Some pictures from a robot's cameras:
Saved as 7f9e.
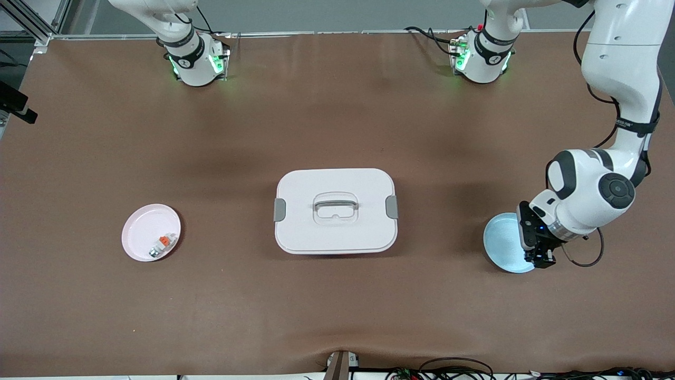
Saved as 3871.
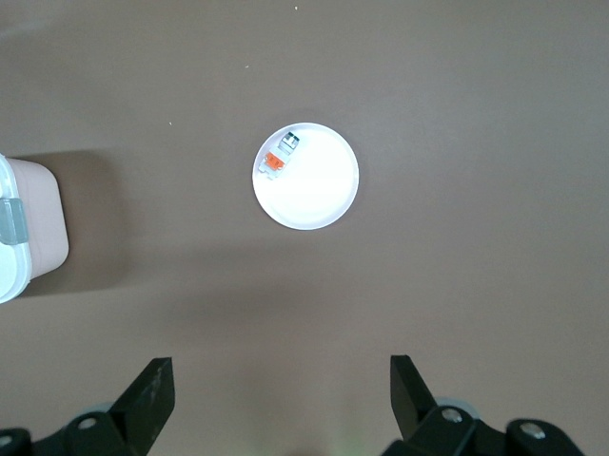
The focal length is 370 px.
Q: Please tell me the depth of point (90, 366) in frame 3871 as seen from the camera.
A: 70.9cm.
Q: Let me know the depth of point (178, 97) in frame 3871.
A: 64.6cm.
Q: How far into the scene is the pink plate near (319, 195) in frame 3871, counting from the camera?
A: 65.6cm.
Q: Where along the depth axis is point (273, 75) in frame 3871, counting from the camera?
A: 63.8cm.
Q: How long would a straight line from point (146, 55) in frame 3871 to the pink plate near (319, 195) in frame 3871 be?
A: 38.9cm.
